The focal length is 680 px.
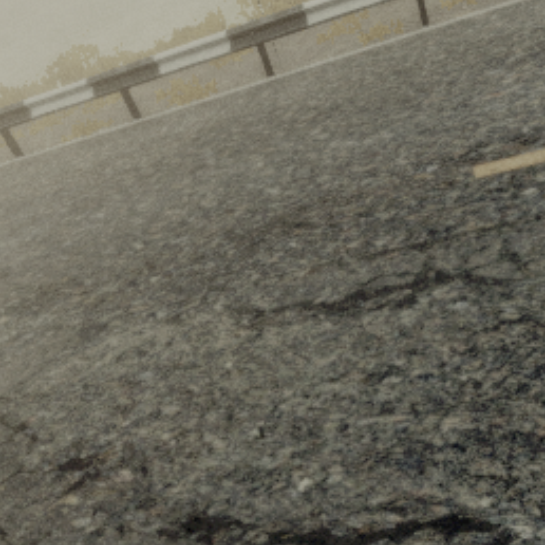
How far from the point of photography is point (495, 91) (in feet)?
20.3

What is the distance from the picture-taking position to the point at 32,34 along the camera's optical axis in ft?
68.1

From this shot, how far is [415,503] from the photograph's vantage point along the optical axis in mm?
3419

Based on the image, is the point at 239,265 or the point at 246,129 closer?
the point at 239,265

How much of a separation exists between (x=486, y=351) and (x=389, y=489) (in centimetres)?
100

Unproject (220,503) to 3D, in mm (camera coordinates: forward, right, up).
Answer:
(3761, -299, -1266)

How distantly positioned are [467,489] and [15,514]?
2.70m

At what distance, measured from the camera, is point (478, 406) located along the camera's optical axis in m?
3.71

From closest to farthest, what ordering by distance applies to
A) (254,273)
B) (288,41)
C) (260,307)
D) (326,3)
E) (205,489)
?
(205,489)
(260,307)
(254,273)
(326,3)
(288,41)

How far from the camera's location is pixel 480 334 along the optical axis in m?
4.06

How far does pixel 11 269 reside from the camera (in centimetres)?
665

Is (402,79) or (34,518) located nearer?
(34,518)

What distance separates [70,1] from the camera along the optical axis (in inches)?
913

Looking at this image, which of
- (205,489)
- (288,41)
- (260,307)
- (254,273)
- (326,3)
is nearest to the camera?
(205,489)

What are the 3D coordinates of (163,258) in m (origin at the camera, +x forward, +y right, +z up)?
(5.83, -0.97, 0.13)

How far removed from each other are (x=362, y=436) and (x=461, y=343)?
821 mm

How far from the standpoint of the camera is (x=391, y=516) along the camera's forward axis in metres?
3.41

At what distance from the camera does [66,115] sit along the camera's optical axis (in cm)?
1093

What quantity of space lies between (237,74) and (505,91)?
4569mm

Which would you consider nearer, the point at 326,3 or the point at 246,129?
the point at 246,129

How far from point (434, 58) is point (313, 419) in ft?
15.8

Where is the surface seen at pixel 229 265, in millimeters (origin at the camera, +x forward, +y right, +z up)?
(5427, -367, 69)

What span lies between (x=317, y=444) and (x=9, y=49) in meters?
20.0
